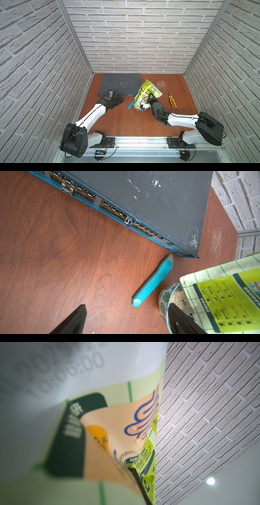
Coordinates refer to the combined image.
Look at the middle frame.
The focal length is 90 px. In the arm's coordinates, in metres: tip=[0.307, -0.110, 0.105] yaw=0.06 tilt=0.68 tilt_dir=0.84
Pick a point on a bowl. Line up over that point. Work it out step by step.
Bowl: pixel (165, 298)
Where the gripper would land: (104, 282)
Error right in the image: about 0.126 m
Error up in the image: about -0.042 m
Image right, in the arm's axes = (cos(yaw), sin(yaw)) = (cos(0.06), sin(0.06)) = (0.998, 0.060)
Image up, in the arm's axes = (-sin(yaw), cos(yaw)) = (-0.060, 0.998)
Move = error right * image right + error up * image up = 0.126 * (0.998, 0.060) + (-0.042) * (-0.060, 0.998) = (0.128, -0.034) m
Goal = tip + move = (0.307, -0.110) + (0.128, -0.034) = (0.435, -0.144) m
Distance to move = sqrt(0.128^2 + (-0.034)^2) = 0.132 m
Already lined up (within 0.02 m)? 0.132 >= 0.02, so no
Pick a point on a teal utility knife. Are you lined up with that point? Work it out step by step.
Teal utility knife: pixel (153, 282)
Where the gripper would land: (104, 282)
Error right in the image: about 0.112 m
Error up in the image: about -0.013 m
Image right, in the arm's axes = (cos(yaw), sin(yaw)) = (cos(0.06), sin(0.06)) = (0.998, 0.060)
Image up, in the arm's axes = (-sin(yaw), cos(yaw)) = (-0.060, 0.998)
Move = error right * image right + error up * image up = 0.112 * (0.998, 0.060) + (-0.013) * (-0.060, 0.998) = (0.113, -0.006) m
Goal = tip + move = (0.307, -0.110) + (0.113, -0.006) = (0.420, -0.116) m
Distance to move = sqrt(0.113^2 + (-0.006)^2) = 0.113 m
Lined up (within 0.02 m)? 0.113 >= 0.02, so no
